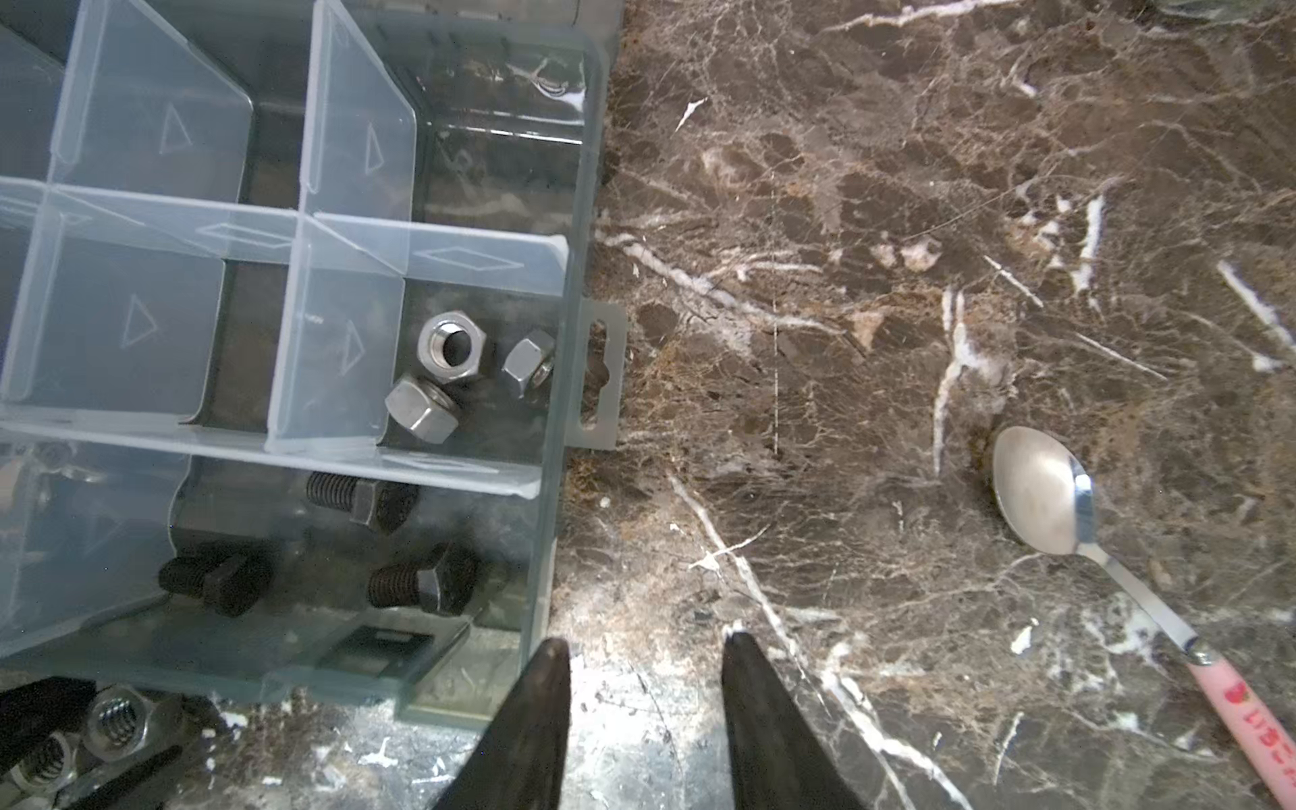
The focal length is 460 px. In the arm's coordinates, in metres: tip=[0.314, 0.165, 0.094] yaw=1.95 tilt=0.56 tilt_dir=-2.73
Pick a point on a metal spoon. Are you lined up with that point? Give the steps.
Metal spoon: pixel (1041, 479)
Where the gripper would land: (647, 560)
Gap right in the picture ~ 0.144 m
Gap up in the picture ~ 0.030 m
Picture right, in the arm's axes = (cos(yaw), sin(yaw)) = (cos(1.95), sin(1.95)) = (-0.370, 0.929)
Picture up, in the arm's axes = (-sin(yaw), cos(yaw)) = (-0.929, -0.370)
Move = gap right * picture right + gap up * picture up = 0.144 * (-0.370, 0.929) + 0.030 * (-0.929, -0.370) = (-0.081, 0.123) m
Goal = tip + move = (0.314, 0.165) + (-0.081, 0.123) = (0.233, 0.288) m
Length of the move = sqrt((-0.081)**2 + 0.123**2) = 0.147 m
Lined up (within 0.02 m)? 0.147 >= 0.02, so no
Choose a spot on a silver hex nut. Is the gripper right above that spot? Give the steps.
Silver hex nut: pixel (420, 406)
Where the gripper would land: (647, 560)
Gap right in the picture ~ -0.076 m
Gap up in the picture ~ 0.054 m
Picture right, in the arm's axes = (cos(yaw), sin(yaw)) = (cos(1.95), sin(1.95)) = (-0.370, 0.929)
Picture up, in the arm's axes = (-sin(yaw), cos(yaw)) = (-0.929, -0.370)
Move = gap right * picture right + gap up * picture up = -0.076 * (-0.370, 0.929) + 0.054 * (-0.929, -0.370) = (-0.022, -0.091) m
Goal = tip + move = (0.314, 0.165) + (-0.022, -0.091) = (0.292, 0.074) m
Length of the move = sqrt((-0.022)**2 + (-0.091)**2) = 0.094 m
Lined up (within 0.02 m)? 0.094 >= 0.02, so no
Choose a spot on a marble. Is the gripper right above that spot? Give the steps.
Marble: pixel (947, 221)
Where the gripper would land: (647, 560)
Gap right in the picture ~ 0.124 m
Gap up in the picture ~ 0.128 m
Picture right, in the arm's axes = (cos(yaw), sin(yaw)) = (cos(1.95), sin(1.95)) = (-0.370, 0.929)
Picture up, in the arm's axes = (-sin(yaw), cos(yaw)) = (-0.929, -0.370)
Move = gap right * picture right + gap up * picture up = 0.124 * (-0.370, 0.929) + 0.128 * (-0.929, -0.370) = (-0.165, 0.068) m
Goal = tip + move = (0.314, 0.165) + (-0.165, 0.068) = (0.149, 0.233) m
Length of the move = sqrt((-0.165)**2 + 0.068**2) = 0.178 m
Lined up (within 0.02 m)? 0.178 >= 0.02, so no
